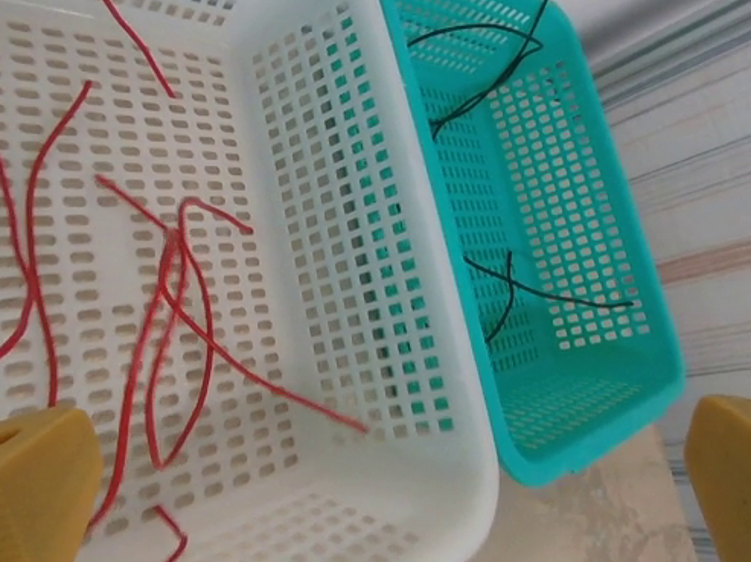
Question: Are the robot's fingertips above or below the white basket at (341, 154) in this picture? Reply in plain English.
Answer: In the picture, the robot's fingertips are below the white basket at (341, 154).

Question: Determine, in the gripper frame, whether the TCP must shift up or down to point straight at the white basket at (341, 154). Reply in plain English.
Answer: Go down.

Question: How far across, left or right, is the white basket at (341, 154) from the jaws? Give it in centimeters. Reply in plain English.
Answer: Approximately 2.6 cm to the left.

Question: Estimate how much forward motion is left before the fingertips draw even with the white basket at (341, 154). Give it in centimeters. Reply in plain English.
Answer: About 26.1 cm, forward only.

